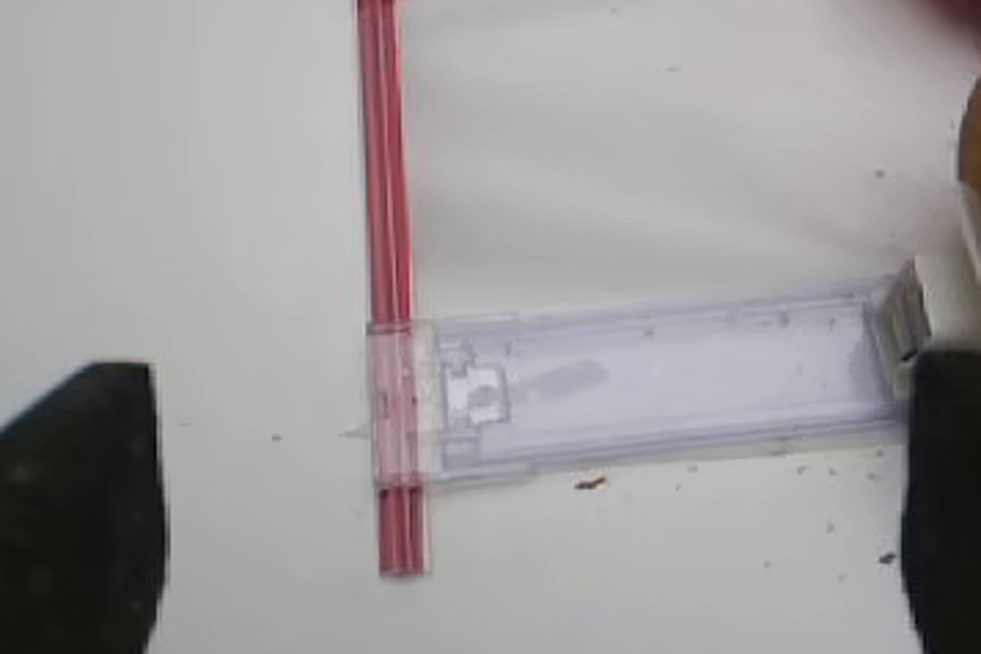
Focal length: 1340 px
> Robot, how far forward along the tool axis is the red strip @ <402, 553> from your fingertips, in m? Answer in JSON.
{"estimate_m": 0.150}
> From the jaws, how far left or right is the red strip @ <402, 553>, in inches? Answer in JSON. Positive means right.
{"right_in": -1.1}
